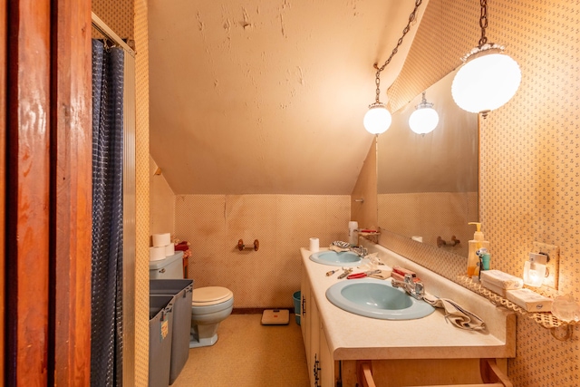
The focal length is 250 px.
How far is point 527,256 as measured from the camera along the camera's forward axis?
0.84 metres

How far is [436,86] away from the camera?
4.42 feet

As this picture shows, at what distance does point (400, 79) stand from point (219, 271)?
257 cm

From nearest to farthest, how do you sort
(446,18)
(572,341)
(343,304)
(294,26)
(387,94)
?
(572,341)
(343,304)
(446,18)
(294,26)
(387,94)

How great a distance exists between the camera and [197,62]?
5.63 ft

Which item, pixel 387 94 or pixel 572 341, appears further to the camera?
pixel 387 94

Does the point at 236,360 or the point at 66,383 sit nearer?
the point at 66,383

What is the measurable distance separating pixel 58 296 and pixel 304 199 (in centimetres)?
253

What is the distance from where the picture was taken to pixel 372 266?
67.9 inches

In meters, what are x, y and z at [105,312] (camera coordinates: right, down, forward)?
(-0.63, 0.40, 0.85)

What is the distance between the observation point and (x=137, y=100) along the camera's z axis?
109 centimetres

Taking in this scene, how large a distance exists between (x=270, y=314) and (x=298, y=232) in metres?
0.94

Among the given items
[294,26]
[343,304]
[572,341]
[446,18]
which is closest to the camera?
[572,341]

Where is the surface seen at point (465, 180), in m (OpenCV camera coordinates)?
(0.80, -0.06, 1.14)

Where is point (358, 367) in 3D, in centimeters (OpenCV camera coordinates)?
(23, 59, 85)

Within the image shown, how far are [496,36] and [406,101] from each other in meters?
0.71

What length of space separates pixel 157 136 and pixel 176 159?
0.30m

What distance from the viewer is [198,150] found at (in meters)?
2.36

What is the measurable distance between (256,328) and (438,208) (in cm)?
207

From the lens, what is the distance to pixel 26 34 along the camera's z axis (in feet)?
1.27

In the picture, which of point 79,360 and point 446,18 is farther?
point 446,18

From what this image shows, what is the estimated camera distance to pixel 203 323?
2.11 meters

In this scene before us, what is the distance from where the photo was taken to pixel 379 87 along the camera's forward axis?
1.87m
